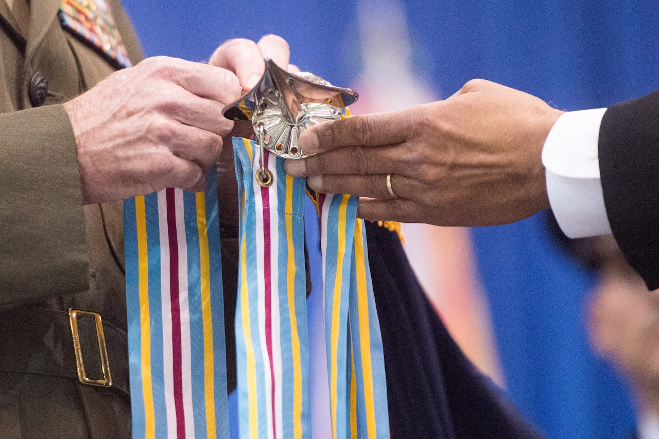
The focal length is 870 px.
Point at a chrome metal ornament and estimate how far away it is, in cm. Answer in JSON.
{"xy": [288, 108], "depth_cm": 61.2}
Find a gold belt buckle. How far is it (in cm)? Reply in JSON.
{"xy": [101, 349], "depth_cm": 64.4}
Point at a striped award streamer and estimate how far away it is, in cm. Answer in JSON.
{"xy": [175, 313], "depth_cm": 66.1}
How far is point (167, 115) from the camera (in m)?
0.614
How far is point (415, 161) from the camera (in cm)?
65.8
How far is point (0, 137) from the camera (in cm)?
56.6
